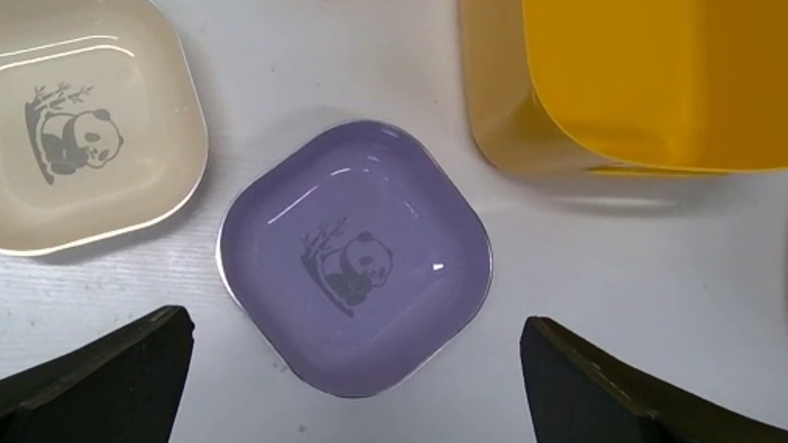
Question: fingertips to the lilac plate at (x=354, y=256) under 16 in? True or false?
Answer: true

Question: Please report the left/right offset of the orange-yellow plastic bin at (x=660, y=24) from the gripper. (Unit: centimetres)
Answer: right by 21.3

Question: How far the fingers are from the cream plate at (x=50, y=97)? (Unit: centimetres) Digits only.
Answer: 29.8

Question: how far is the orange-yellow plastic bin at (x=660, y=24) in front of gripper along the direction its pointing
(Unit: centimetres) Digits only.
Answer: 33.9

